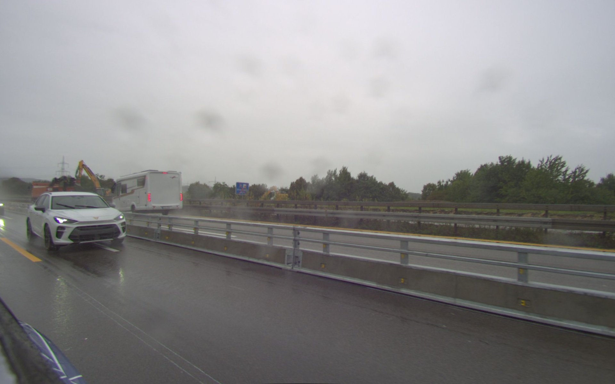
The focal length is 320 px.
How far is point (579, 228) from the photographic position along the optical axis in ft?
29.8

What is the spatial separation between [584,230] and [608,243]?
115 cm

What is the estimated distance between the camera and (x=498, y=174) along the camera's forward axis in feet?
167

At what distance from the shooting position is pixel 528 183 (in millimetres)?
44194

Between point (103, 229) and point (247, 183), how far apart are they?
4371cm

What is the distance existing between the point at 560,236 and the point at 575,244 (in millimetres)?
535

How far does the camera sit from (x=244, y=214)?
19868 millimetres

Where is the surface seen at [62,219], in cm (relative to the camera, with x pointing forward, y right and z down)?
(948, -711, 83)

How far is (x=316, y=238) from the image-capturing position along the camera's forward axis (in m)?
10.3

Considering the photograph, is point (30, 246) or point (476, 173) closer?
point (30, 246)

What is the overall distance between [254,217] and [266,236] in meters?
7.51

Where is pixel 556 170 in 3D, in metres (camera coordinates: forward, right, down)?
(44.57, 35.37, -2.80)

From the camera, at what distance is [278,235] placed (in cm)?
1136

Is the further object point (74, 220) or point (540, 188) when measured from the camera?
point (540, 188)

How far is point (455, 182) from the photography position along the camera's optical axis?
68.6m

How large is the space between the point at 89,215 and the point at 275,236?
5.91m

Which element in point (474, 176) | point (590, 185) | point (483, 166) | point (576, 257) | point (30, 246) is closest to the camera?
point (576, 257)

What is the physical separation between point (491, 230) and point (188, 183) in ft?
53.7

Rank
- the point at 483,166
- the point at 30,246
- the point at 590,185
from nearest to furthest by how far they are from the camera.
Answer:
1. the point at 30,246
2. the point at 590,185
3. the point at 483,166

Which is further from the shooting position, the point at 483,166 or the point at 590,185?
the point at 483,166

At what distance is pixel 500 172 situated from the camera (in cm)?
5047

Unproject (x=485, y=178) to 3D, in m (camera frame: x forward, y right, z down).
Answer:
(52.02, 29.70, -2.01)

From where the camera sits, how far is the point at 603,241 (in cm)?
887
